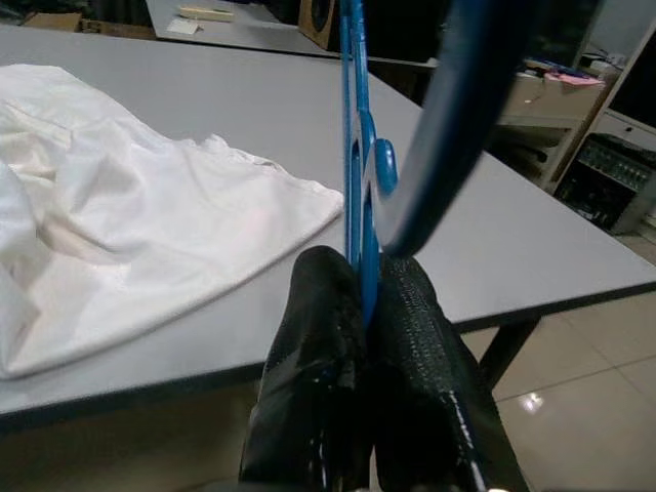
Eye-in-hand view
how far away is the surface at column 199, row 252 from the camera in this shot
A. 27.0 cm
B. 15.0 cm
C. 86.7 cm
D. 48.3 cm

A

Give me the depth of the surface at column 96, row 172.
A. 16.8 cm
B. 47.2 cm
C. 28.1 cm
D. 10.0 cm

C

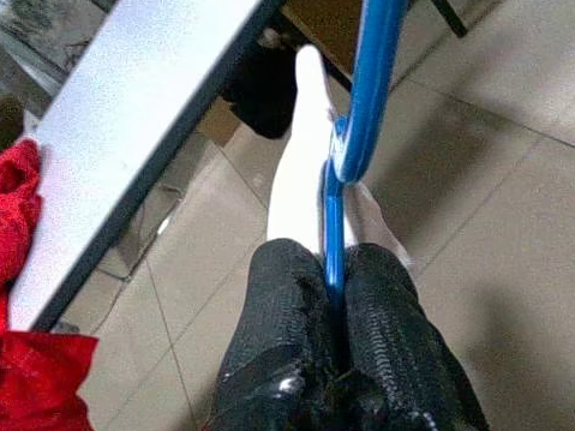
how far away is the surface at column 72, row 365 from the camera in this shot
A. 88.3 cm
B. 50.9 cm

B

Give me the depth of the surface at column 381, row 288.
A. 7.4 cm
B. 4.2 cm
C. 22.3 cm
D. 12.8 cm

A

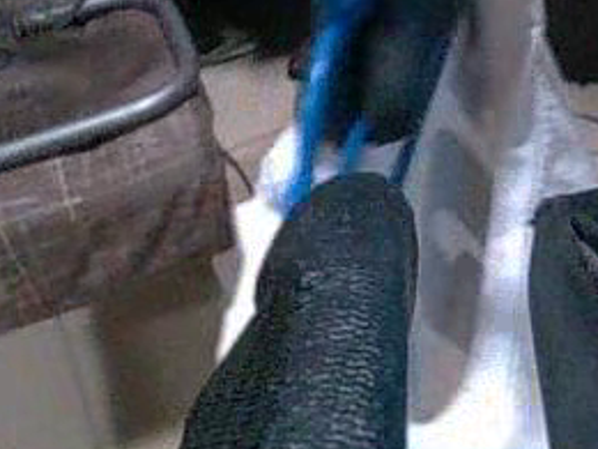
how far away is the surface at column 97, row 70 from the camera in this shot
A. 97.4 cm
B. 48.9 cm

A

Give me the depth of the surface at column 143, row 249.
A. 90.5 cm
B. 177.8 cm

A

